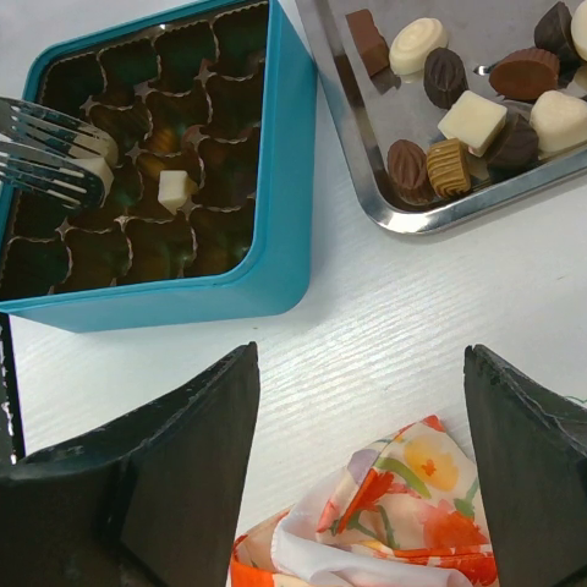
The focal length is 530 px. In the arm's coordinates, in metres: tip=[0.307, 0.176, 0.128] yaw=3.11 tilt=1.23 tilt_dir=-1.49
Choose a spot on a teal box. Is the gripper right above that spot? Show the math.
Teal box: pixel (279, 184)
Spot straight below the gripper: (432, 405)
Gap right in the image ~ -0.069 m
Gap up in the image ~ 0.110 m
Image right, in the arm's axes = (cos(yaw), sin(yaw)) = (cos(3.11), sin(3.11)) = (-1.000, 0.032)
Image up, in the arm's axes = (-sin(yaw), cos(yaw)) = (-0.032, -1.000)
Move = gap right * image right + gap up * image up = -0.069 * (-1.000, 0.032) + 0.110 * (-0.032, -1.000) = (0.065, -0.112) m
Goal = tip + move = (0.307, 0.176) + (0.065, -0.112) = (0.372, 0.064) m
Length of the move = sqrt(0.065**2 + (-0.112)**2) = 0.129 m
Lined up (within 0.02 m)? 0.129 >= 0.02, so no
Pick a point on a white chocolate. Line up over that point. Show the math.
White chocolate: pixel (99, 165)
Spot straight below the gripper: (432, 405)
Gap right in the image ~ -0.173 m
Gap up in the image ~ 0.131 m
Image right, in the arm's axes = (cos(yaw), sin(yaw)) = (cos(3.11), sin(3.11)) = (-1.000, 0.032)
Image up, in the arm's axes = (-sin(yaw), cos(yaw)) = (-0.032, -1.000)
Move = gap right * image right + gap up * image up = -0.173 * (-1.000, 0.032) + 0.131 * (-0.032, -1.000) = (0.169, -0.137) m
Goal = tip + move = (0.307, 0.176) + (0.169, -0.137) = (0.476, 0.039) m
Length of the move = sqrt(0.169**2 + (-0.137)**2) = 0.218 m
Lined up already (within 0.02 m)? 0.218 >= 0.02, so no
